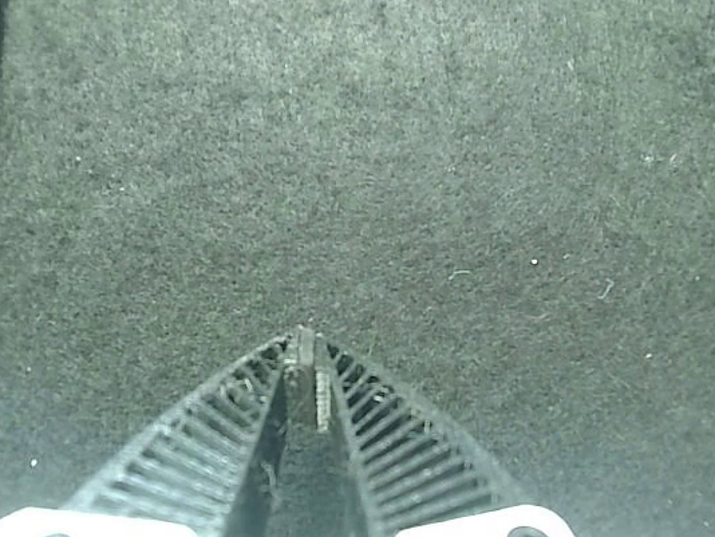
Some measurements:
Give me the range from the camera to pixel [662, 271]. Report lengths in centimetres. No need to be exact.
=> 13 cm
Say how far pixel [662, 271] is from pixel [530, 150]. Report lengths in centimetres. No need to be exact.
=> 4 cm
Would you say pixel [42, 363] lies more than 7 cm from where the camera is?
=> yes
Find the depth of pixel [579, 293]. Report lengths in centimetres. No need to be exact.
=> 13 cm
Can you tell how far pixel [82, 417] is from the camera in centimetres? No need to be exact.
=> 14 cm
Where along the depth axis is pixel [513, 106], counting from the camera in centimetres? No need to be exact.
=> 14 cm
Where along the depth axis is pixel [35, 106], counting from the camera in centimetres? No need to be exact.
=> 15 cm
